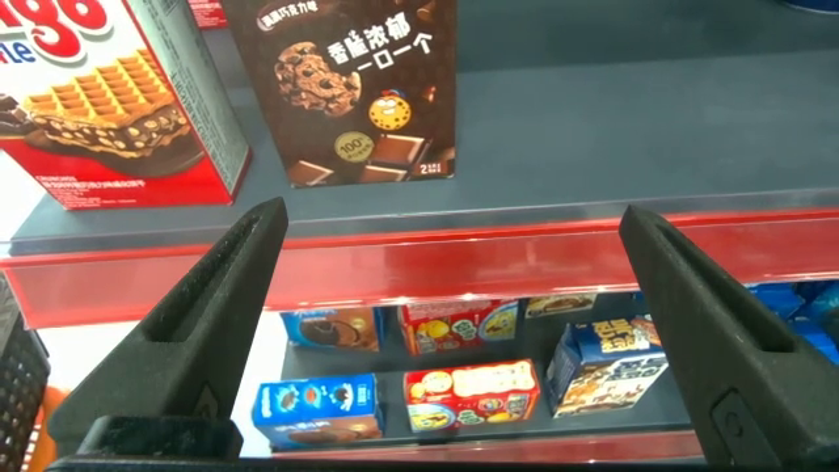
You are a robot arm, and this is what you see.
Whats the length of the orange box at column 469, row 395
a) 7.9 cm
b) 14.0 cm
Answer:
b) 14.0 cm
